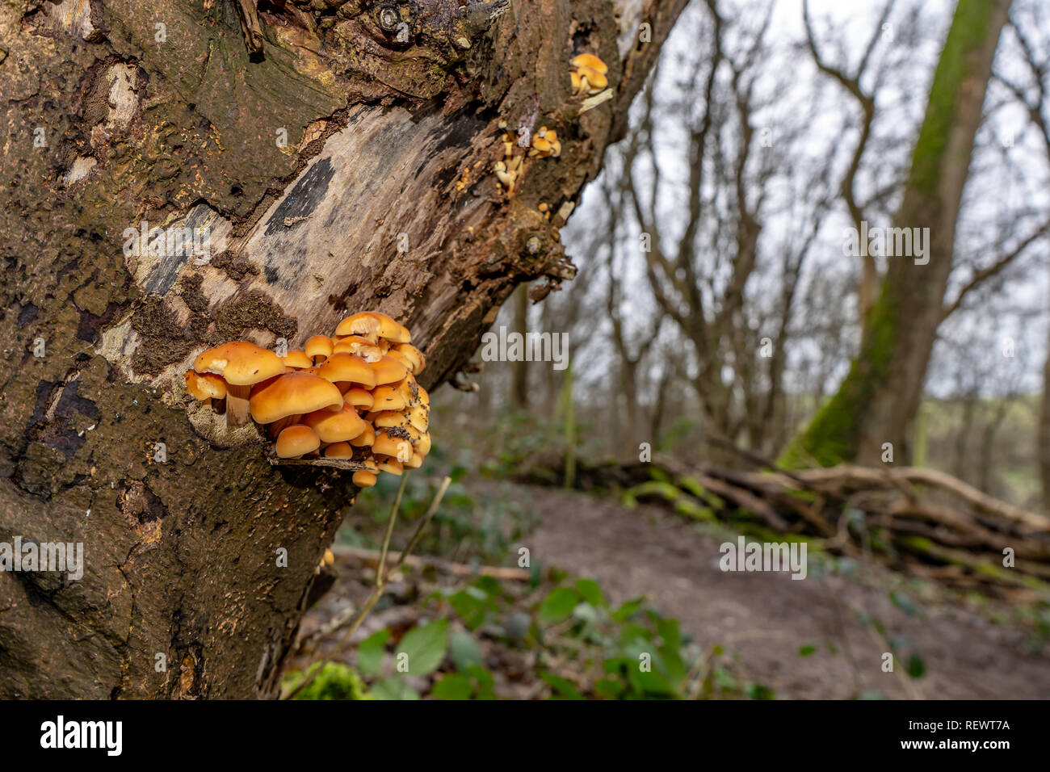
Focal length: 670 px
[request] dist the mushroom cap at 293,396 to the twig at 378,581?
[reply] 18.9 cm
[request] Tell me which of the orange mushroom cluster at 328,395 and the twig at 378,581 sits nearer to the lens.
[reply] the orange mushroom cluster
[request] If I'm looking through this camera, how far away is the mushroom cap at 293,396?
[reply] 29.0 cm
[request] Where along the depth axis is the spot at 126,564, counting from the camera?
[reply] 27.8 cm
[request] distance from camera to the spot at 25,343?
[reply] 27.1 cm
